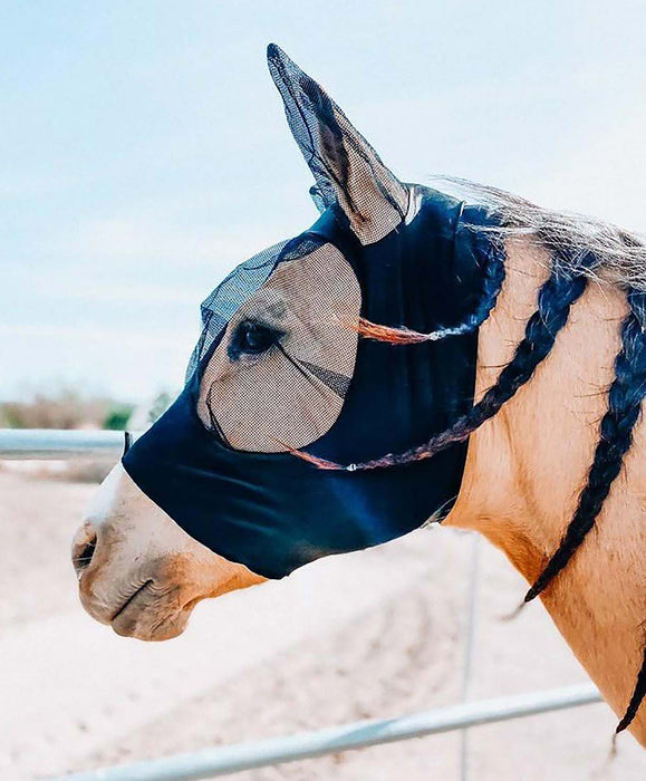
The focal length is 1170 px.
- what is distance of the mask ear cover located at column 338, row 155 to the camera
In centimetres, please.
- About 129.3 centimetres from the camera.
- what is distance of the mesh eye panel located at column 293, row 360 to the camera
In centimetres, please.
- About 136.7 centimetres from the camera.
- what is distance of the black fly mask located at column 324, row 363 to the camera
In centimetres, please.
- About 135.4 centimetres from the camera.
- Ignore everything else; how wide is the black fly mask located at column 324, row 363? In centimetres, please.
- That'd be about 32.5 centimetres.
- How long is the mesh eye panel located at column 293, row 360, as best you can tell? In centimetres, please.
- around 25.8 centimetres
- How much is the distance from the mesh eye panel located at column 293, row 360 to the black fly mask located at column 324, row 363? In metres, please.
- Roughly 0.037 metres.
